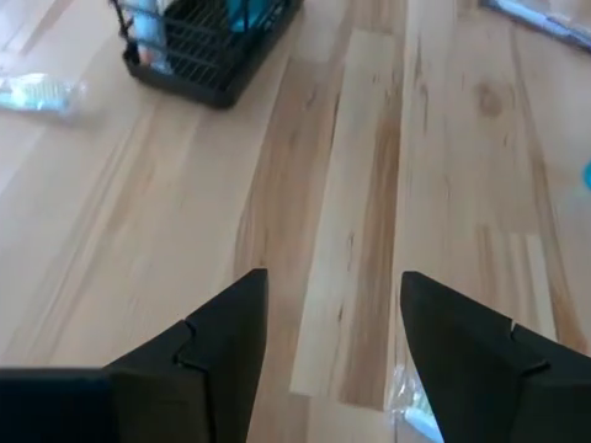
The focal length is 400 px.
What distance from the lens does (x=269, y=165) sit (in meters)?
0.24

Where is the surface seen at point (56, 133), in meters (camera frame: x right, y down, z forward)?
(-0.148, -0.054, 0.247)

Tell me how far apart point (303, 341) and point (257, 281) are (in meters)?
0.10

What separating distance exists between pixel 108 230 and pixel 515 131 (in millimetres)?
270

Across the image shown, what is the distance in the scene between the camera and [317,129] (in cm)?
26.3

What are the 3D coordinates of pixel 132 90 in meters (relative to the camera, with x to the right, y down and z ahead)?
(-0.110, -0.089, 0.270)

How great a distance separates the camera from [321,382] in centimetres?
18.2

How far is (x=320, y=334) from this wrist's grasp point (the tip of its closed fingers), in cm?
9.0

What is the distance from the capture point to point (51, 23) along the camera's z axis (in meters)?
0.30

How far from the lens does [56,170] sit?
9.16 inches

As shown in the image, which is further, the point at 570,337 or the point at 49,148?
the point at 49,148

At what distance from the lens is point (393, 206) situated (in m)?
0.23

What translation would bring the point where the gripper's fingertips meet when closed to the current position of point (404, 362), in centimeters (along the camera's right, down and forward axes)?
(4.1, 4.7, 7.9)

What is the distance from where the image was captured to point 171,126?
25.6cm

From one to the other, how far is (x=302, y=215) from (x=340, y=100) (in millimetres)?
100

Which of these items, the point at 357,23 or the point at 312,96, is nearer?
the point at 312,96

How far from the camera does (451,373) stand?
0.08m

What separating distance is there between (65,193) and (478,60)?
309 mm

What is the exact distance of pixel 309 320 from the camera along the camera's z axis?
0.644ft

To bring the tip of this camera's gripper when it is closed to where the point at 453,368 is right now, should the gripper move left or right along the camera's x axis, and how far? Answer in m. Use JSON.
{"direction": "right", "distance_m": 0.019}

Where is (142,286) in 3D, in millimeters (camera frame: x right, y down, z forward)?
(-77, 32, 200)

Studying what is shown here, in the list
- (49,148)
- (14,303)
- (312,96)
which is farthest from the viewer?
(312,96)

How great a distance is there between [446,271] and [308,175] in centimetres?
9.6

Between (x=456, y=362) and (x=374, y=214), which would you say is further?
(x=374, y=214)

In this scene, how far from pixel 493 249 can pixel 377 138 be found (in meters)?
0.10

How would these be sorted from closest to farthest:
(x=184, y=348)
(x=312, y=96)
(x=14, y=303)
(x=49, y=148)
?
1. (x=184, y=348)
2. (x=14, y=303)
3. (x=49, y=148)
4. (x=312, y=96)

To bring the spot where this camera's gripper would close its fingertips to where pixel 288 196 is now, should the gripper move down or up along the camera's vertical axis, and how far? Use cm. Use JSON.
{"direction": "up", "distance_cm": 3.5}
